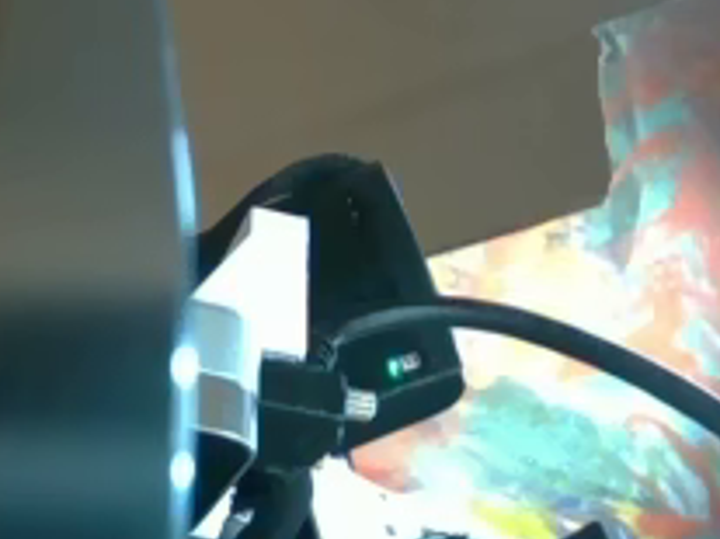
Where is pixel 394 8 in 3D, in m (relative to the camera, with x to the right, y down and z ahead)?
(0.021, -0.204, 0.935)

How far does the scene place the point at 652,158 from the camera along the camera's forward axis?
2.59 m

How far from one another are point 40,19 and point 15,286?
23 millimetres

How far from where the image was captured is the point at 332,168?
0.28 m

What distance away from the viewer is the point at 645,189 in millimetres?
2617

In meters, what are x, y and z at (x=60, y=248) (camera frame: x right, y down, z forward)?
(-0.013, -0.001, 0.047)

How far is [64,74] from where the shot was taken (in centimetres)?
5.8

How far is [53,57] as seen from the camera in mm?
59

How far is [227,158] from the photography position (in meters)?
0.96

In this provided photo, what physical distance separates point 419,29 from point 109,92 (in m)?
0.91

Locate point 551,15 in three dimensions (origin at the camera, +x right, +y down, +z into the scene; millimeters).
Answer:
(141, -198, 964)

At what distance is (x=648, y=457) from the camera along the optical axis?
2911 mm

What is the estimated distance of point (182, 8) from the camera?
2.941ft

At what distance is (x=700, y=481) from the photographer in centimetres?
296.0
